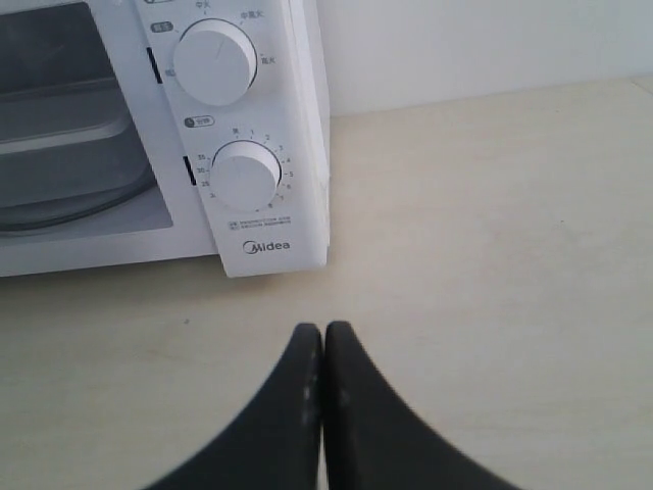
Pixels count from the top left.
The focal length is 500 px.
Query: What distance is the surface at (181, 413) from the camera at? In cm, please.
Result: around 31.9 cm
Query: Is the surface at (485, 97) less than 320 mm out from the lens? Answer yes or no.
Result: no
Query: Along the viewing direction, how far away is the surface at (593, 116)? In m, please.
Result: around 0.572 m
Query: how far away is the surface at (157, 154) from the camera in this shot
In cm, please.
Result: around 34.6 cm
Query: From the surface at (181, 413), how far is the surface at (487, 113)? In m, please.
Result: around 0.489 m
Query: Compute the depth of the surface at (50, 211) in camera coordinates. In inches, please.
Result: around 17.2 in
